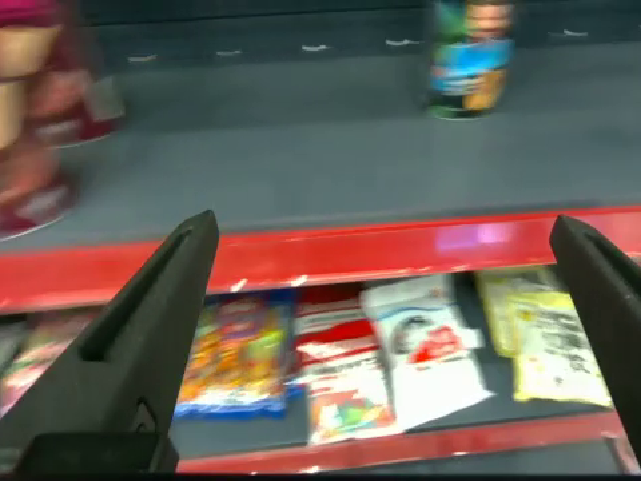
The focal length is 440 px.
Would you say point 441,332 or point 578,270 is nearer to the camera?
point 578,270

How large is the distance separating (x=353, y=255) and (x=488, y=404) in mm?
447

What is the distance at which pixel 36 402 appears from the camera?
73mm

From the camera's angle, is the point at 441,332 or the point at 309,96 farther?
the point at 441,332

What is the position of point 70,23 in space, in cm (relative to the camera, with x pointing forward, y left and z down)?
(37.5, 20.3, -17.7)

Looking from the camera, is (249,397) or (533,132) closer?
(533,132)

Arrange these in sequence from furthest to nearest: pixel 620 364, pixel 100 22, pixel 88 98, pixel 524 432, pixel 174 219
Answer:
pixel 524 432 → pixel 100 22 → pixel 88 98 → pixel 174 219 → pixel 620 364

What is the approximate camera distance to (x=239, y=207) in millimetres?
333

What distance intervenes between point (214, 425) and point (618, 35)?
2.422 feet

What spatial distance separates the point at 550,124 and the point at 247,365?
0.508 metres

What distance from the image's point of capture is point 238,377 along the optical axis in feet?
2.114

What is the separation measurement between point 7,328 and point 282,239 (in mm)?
701

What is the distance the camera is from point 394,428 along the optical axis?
1.985 feet

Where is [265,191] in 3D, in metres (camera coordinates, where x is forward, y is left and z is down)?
(0.347, 0.043, -0.038)

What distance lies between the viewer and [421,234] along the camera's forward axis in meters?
0.303

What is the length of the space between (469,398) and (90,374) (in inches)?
24.87

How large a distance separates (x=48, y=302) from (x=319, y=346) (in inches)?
15.91

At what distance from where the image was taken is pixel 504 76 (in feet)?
1.530

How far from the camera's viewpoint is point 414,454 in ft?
2.007

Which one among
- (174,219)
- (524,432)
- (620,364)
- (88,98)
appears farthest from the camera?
(524,432)

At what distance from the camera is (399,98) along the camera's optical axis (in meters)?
0.445

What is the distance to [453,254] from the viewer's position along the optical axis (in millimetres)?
309

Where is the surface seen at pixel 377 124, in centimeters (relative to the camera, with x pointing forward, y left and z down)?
(41.0, -5.3, -10.8)
